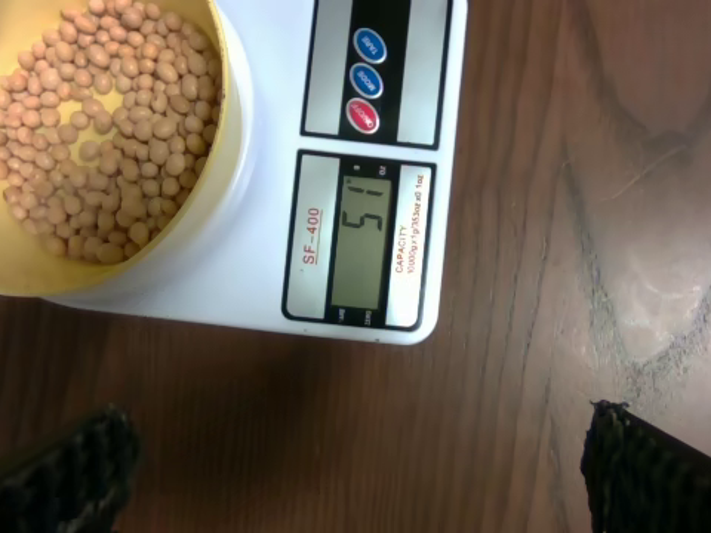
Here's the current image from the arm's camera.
The surface at column 458, row 68 or the surface at column 676, row 505, which one's closer?
Answer: surface at column 676, row 505
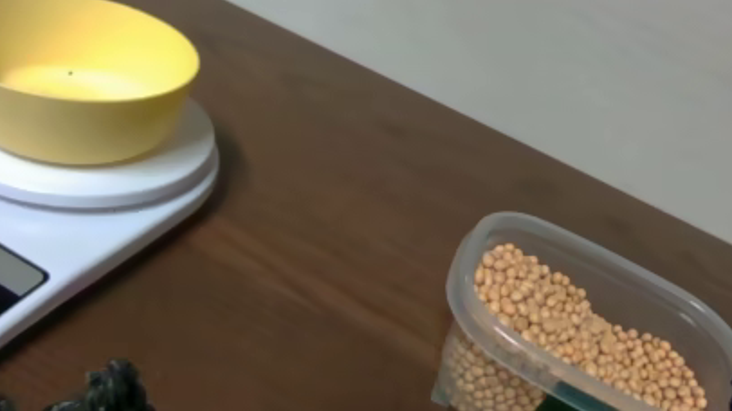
The surface at column 291, row 287 or the surface at column 696, row 292, which one's closer?
Answer: surface at column 291, row 287
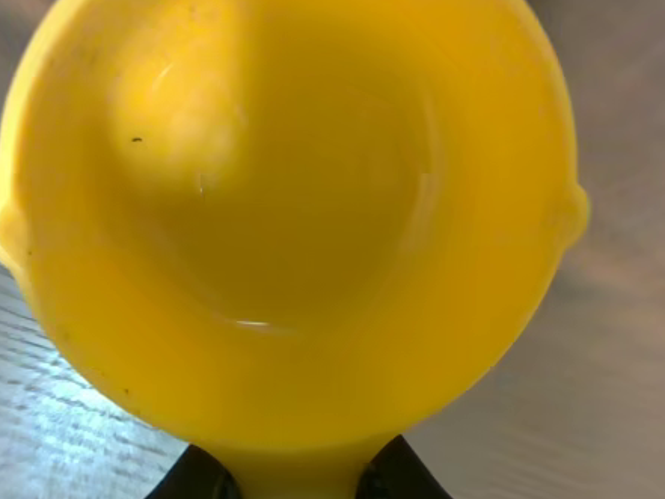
The surface at column 58, row 421 or the surface at column 522, row 391, which one's closer?
Answer: surface at column 58, row 421
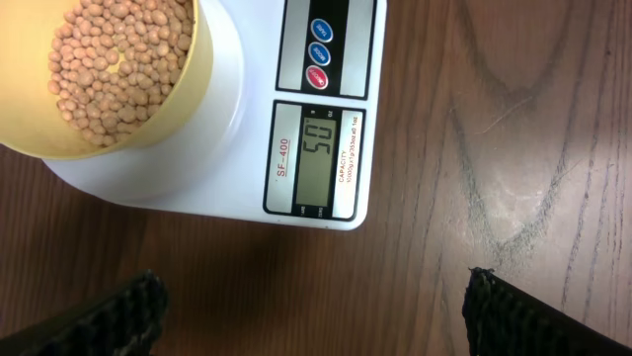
The scale near column 222, row 159 or the bowl near column 190, row 87, which one's closer?
Answer: bowl
